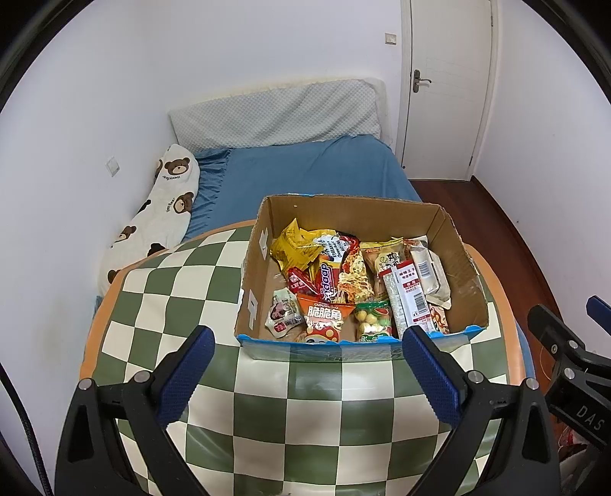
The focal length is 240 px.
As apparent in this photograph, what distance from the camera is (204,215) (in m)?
1.118

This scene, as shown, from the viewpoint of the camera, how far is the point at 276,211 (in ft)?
1.355

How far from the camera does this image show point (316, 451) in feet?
0.829

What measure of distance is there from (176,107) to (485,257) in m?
2.445

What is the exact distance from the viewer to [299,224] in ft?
1.429

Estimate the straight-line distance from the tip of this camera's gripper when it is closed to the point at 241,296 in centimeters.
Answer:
16.1

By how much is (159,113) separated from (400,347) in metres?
1.825

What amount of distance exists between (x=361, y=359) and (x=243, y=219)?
91.3cm

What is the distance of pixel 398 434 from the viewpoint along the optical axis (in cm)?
25.7

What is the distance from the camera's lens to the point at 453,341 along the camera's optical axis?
0.865 ft

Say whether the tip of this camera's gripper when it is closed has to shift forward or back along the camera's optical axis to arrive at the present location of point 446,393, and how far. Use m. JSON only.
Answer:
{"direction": "back", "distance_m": 0.067}

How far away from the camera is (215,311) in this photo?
36.7cm

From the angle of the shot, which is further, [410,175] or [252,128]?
[410,175]

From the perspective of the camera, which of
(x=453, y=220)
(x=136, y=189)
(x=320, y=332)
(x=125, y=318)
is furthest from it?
(x=453, y=220)

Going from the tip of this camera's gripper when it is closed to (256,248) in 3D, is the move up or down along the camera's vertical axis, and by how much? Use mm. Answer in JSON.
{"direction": "up", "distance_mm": 49}

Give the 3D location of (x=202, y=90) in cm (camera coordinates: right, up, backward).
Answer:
(-72.6, 115.1, -119.1)

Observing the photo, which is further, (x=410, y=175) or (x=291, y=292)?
(x=410, y=175)

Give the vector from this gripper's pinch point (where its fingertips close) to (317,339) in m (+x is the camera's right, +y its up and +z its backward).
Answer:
(0.012, -0.074, -0.169)

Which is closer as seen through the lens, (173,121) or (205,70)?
(205,70)

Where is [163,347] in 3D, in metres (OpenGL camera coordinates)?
(-0.251, -0.157, -0.330)

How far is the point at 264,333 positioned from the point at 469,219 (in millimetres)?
1837

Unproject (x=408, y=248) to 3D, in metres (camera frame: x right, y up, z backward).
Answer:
(0.183, 0.017, -0.402)

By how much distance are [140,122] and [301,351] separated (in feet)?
5.124

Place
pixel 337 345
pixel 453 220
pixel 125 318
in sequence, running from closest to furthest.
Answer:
1. pixel 337 345
2. pixel 125 318
3. pixel 453 220

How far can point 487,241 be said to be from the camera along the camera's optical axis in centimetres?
138.1

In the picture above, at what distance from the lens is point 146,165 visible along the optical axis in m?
1.108

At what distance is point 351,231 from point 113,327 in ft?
1.745
